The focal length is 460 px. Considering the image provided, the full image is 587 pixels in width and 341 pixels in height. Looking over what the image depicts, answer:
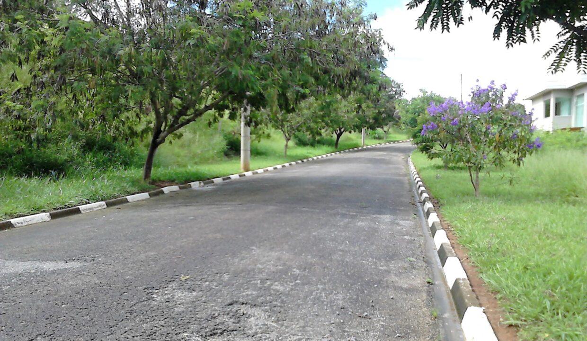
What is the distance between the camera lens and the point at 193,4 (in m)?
9.76

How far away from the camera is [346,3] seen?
43.7 ft

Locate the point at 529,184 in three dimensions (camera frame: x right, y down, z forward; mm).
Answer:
(5839, 358, 11414)

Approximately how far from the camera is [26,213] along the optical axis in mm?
7746

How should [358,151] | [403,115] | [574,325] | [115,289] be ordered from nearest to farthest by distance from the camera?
[574,325], [115,289], [358,151], [403,115]

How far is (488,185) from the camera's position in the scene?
1166 centimetres

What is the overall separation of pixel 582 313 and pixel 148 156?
1164cm

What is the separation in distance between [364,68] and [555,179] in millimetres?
5508

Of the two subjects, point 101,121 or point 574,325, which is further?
point 101,121

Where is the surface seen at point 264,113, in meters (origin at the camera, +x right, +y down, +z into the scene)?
(-1.37, -2.71, 22.08)

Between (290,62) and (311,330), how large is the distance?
8.62 metres

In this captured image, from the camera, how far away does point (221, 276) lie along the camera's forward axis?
4301 mm

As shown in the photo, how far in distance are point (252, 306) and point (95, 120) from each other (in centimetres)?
976

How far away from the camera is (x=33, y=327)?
123 inches

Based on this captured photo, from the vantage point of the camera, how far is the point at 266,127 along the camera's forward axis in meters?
25.5

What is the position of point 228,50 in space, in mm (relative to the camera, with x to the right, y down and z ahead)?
(-1292, -2373, 9141)

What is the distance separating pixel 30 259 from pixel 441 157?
7.49 meters

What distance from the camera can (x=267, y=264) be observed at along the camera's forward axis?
4707 mm

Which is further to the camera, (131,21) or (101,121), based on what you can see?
(101,121)

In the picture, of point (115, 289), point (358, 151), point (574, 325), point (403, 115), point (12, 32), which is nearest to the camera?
point (574, 325)

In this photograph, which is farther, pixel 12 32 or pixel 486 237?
pixel 12 32

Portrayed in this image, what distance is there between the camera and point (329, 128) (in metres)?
36.5

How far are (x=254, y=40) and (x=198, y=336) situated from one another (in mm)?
8099
